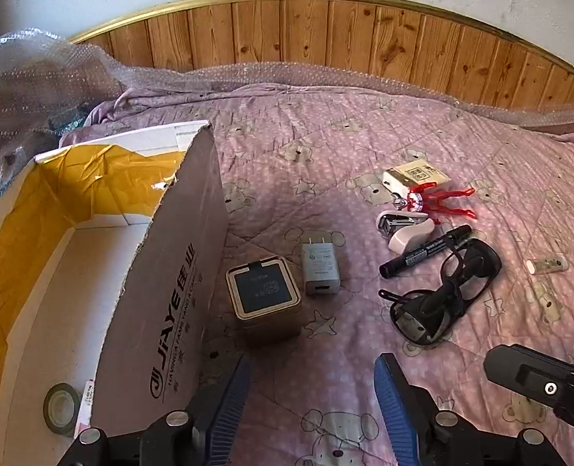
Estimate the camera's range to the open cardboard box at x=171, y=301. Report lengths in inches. About 6.9 inches
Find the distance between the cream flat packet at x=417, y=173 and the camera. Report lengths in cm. About 35.7 centimetres
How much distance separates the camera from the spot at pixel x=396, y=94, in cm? About 59.9 centimetres
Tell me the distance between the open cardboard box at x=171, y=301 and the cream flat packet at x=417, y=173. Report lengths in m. About 0.317 metres
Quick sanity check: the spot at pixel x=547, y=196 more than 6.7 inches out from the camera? Yes
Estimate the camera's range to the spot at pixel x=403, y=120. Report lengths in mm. About 525 millimetres
